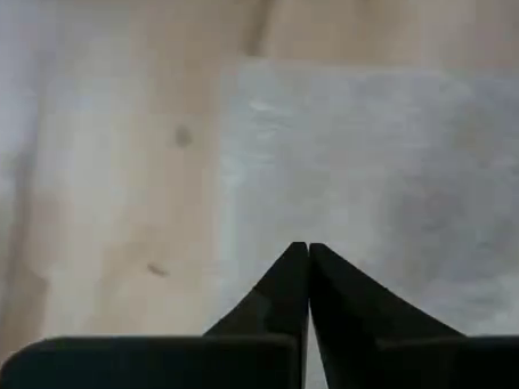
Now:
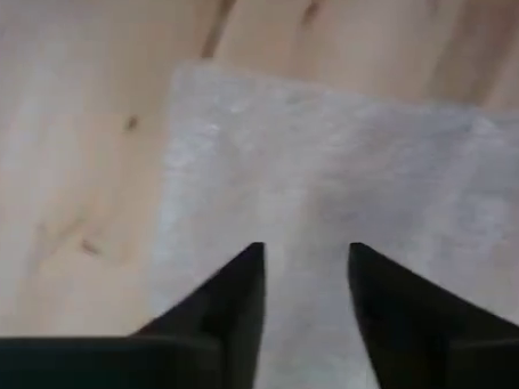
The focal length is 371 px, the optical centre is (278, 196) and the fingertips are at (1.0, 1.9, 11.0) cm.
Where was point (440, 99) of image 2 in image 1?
out of view
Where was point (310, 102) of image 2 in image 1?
[382, 89]
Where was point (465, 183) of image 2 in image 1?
out of view
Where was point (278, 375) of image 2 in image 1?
out of view
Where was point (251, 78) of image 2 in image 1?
[309, 70]
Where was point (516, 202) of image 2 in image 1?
out of view
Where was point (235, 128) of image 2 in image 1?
[295, 128]
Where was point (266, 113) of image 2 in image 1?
[329, 108]
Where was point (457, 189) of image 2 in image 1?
out of view
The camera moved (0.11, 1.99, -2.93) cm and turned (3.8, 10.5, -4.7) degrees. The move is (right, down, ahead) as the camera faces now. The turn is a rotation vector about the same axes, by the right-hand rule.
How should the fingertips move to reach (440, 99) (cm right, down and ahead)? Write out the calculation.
Same point in image 1: out of view, so can't triangulate
Estimated depth: about 22.3 cm
Right of the camera: about 9.9 cm
Down from the camera: about -5.8 cm
Offset = (right, down, depth) - fingertips = (9.9, -5.8, 22.3) - (1.0, 1.9, 11.0) = (8.9, -7.7, 11.3) cm
Between the fingers? no
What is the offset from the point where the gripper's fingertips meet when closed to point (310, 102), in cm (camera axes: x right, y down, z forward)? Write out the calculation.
Same point in image 1: (382, 89)
Lens distortion: small
Corrected for the turn = (382, 89) rotated by (-3.8, -10.5, 4.7) degrees = (317, 124)
Shift in y = 124 - 102 = 22 px
Pixels from centre = 124 - 196 = -72 px
Depth = (focal length * move down - pixels from centre * move ahead) / shift = (371 * 1.99 - (-72) * (-2.93)) / 22 = (738.29 - 210.96) / 22 = 527.33 / 22 = 24.0 cm
Right of the camera = (x - centre x) * depth / focal length = (310 - 278) * 24.0 / 371 = 2.1 cm
Down from the camera = (y - centre y) * depth / focal length = (102 - 196) * 24.0 / 371 = -6.1 cm
Offset = (right, down, depth) - fingertips = (2.1, -6.1, 24.0) - (1.0, 1.9, 11.0) = (1.1, -8.0, 13.0) cm
Between the fingers? no
